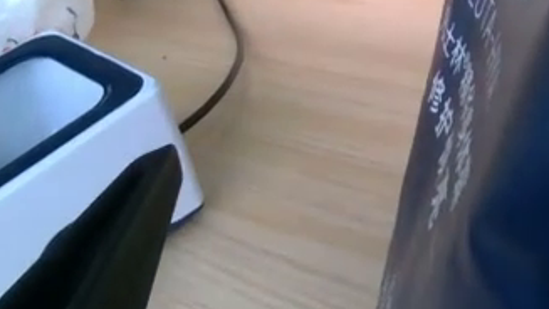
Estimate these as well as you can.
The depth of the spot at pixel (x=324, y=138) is 29.7 cm.
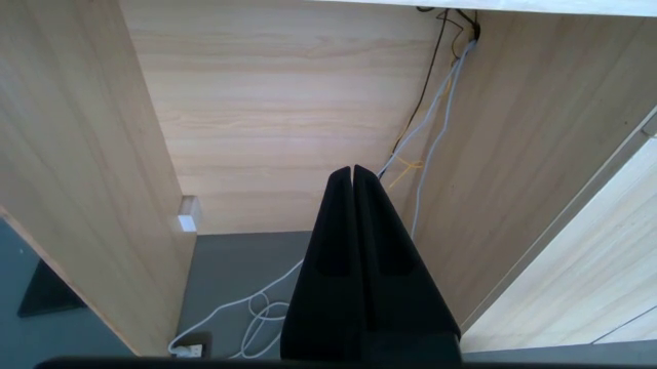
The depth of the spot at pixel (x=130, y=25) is 69.5 cm.
